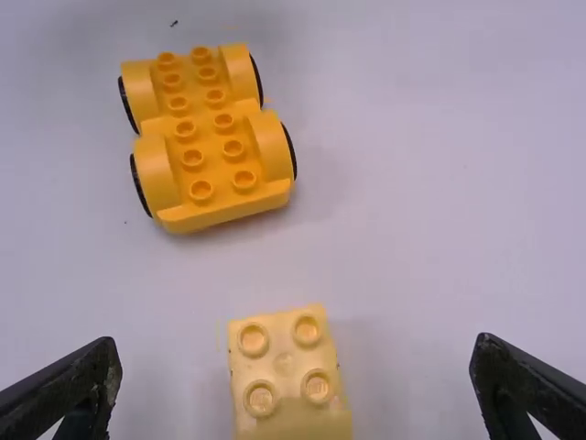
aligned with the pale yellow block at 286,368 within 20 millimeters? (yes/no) Yes
